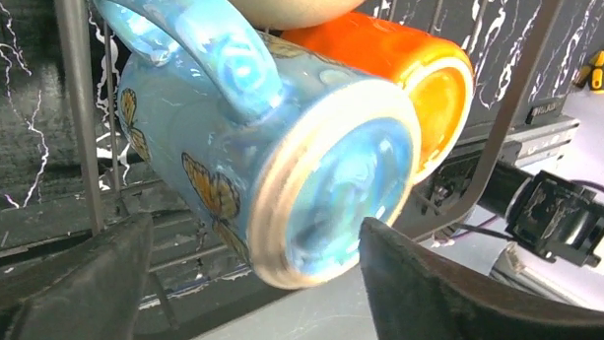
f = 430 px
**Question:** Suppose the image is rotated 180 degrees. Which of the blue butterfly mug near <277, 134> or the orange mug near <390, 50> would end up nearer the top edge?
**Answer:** the blue butterfly mug

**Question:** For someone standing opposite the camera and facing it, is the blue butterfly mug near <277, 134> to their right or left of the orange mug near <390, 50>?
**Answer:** right

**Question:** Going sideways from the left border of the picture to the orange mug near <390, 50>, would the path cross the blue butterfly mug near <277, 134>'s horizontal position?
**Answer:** yes

